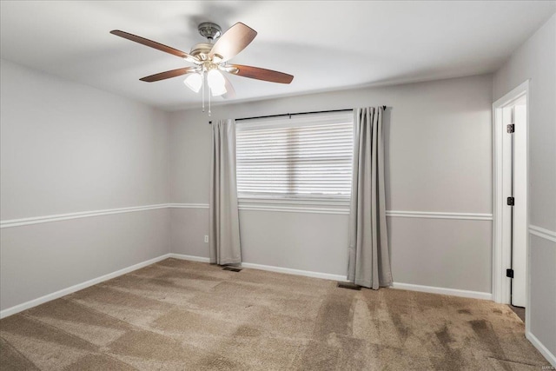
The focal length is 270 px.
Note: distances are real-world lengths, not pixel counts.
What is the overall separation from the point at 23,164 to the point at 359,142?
3511mm

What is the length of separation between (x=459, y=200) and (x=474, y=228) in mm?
338

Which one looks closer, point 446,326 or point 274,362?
point 274,362

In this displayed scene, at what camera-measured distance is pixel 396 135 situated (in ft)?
10.3

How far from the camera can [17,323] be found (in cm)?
234

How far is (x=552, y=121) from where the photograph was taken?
6.06 feet

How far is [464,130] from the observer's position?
2869mm

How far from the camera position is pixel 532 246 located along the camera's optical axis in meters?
2.07

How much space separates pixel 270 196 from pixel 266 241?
63cm

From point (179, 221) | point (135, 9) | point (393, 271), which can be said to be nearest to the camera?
point (135, 9)

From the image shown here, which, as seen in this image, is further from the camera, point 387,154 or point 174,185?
point 174,185

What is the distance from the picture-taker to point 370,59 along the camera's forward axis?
8.14 ft

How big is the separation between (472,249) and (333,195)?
1.59 metres

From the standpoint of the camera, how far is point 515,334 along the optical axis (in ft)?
7.11

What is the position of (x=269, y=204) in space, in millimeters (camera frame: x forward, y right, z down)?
(3746, -116, 269)

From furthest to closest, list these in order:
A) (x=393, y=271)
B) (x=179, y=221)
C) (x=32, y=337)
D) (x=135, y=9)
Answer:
1. (x=179, y=221)
2. (x=393, y=271)
3. (x=32, y=337)
4. (x=135, y=9)

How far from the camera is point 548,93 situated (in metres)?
1.88

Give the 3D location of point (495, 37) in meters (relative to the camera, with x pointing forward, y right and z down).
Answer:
(2.09, 1.71, -1.16)

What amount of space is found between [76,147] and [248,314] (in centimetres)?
268

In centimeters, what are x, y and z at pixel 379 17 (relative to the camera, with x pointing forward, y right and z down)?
(184, 70, -116)

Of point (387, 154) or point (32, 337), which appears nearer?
point (32, 337)

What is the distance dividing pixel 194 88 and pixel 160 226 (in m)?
2.82

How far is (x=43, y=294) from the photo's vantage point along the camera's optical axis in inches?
108
